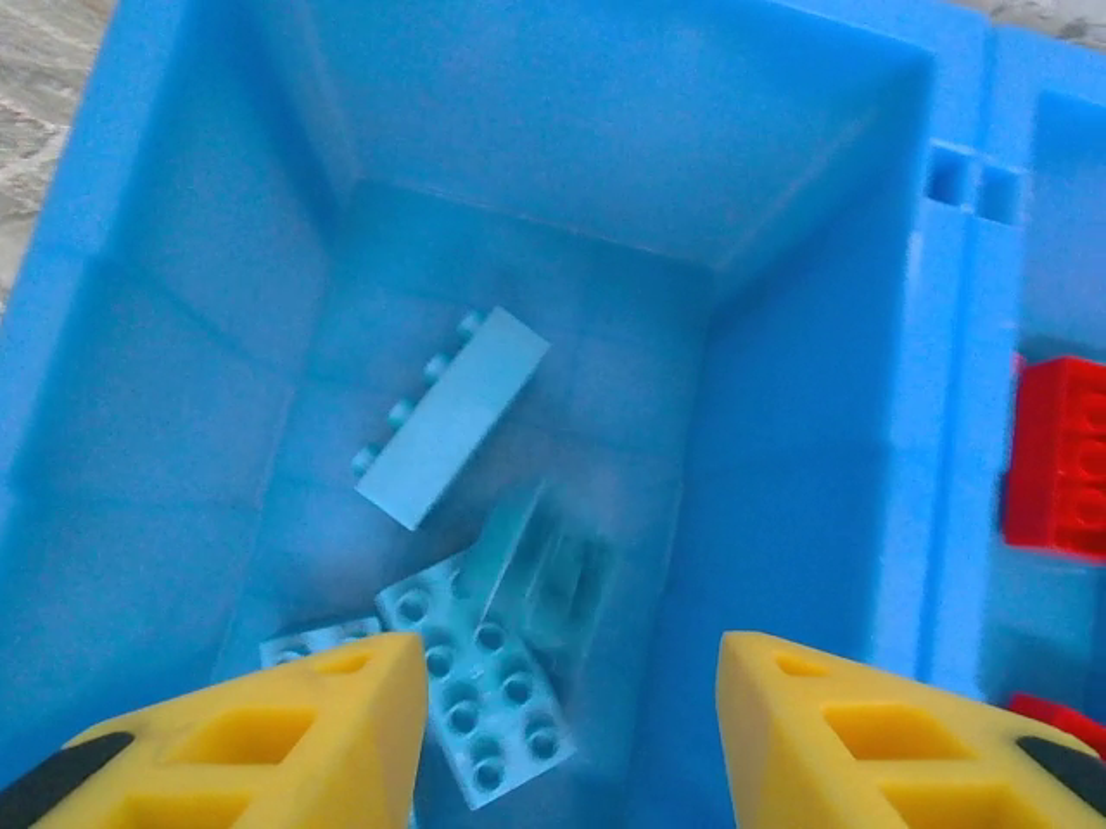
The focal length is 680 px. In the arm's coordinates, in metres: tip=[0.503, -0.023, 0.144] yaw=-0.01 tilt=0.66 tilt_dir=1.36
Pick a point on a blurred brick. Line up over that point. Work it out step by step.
Blurred brick: at (545, 579)
Going straight down, the gripper lands at: (513, 608)
Gap right in the image ≈ 0.010 m
Gap up in the image ≈ 0.008 m
Image right, in the arm's axes = (cos(yaw), sin(yaw)) = (cos(-0.01), sin(-0.01)) = (1.000, -0.010)
Image up, in the arm's axes = (-sin(yaw), cos(yaw)) = (0.010, 1.000)
Move = gap right × image right + gap up × image up = 0.010 × (1.000, -0.010) + 0.008 × (0.010, 1.000) = (0.010, 0.008) m
Target = tip + move = (0.503, -0.023) + (0.010, 0.008) = (0.513, -0.015) m
Length of the move = √(0.010² + 0.008²) = 0.013 m
Already lined up (within 0.02 m)? 0.013 < 0.02, so yes
